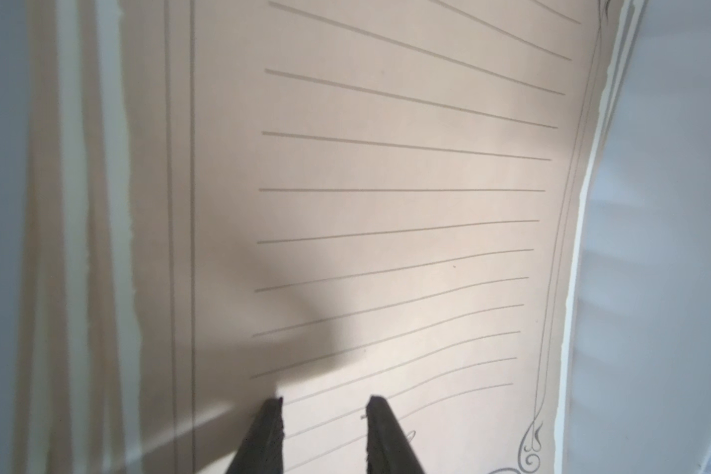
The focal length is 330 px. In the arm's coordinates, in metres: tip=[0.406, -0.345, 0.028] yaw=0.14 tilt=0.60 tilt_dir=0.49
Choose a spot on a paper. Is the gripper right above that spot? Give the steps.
Paper: at (318, 110)
Spot straight below the gripper: (315, 401)
Error right in the picture: about 0.001 m
Error up in the picture: about 0.078 m
Picture right, in the arm's axes = (cos(yaw), sin(yaw)) = (cos(0.14), sin(0.14)) = (0.990, 0.140)
Picture up, in the arm's axes = (-sin(yaw), cos(yaw)) = (-0.140, 0.990)
Move = error right * picture right + error up * picture up = 0.001 * (0.990, 0.140) + 0.078 * (-0.140, 0.990) = (-0.010, 0.077) m
New position = tip + move = (0.406, -0.345) + (-0.010, 0.077) = (0.396, -0.268) m
Distance to move = sqrt((-0.010)^2 + 0.077^2) = 0.078 m
Lined up (within 0.02 m)? 0.078 >= 0.02, so no
